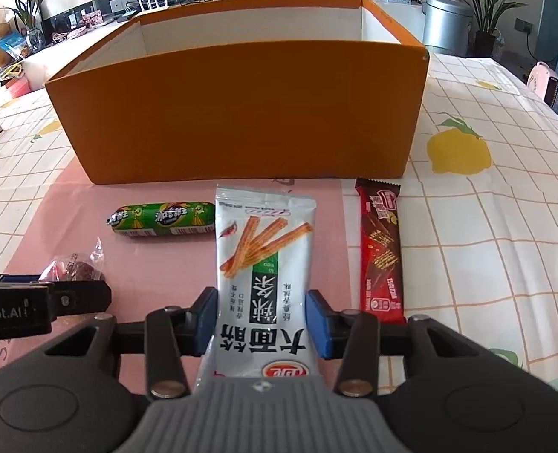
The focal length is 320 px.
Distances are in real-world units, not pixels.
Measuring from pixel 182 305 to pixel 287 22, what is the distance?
336 mm

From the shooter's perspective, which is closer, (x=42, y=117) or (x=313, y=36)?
(x=313, y=36)

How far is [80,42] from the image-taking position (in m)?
1.362

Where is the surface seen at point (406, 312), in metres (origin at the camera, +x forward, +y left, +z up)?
(0.178, -0.078, -0.052)

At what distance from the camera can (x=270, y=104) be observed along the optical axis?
0.677 feet

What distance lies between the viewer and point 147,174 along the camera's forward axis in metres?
0.257

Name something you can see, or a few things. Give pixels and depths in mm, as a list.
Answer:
- open orange cardboard box (242, 113): 212 mm
- red-brown wrapped bar (381, 249): 192 mm
- white foil snack-stick packet (263, 258): 152 mm
- green plastic-skinned sausage (161, 218): 211 mm

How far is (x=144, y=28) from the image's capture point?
0.328 m

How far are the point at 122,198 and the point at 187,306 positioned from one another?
127 mm

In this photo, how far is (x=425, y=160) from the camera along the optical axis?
269 mm

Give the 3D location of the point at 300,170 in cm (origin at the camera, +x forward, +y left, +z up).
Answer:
(25.1, -1.7, 4.4)

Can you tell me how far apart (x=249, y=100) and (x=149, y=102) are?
0.073 metres

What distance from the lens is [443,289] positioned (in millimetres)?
186

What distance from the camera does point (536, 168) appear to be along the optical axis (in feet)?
0.855

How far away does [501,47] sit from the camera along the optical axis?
54.08 inches

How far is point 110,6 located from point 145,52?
177.0 cm

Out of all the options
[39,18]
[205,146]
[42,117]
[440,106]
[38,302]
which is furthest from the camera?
[39,18]

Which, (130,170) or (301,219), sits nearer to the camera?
(301,219)
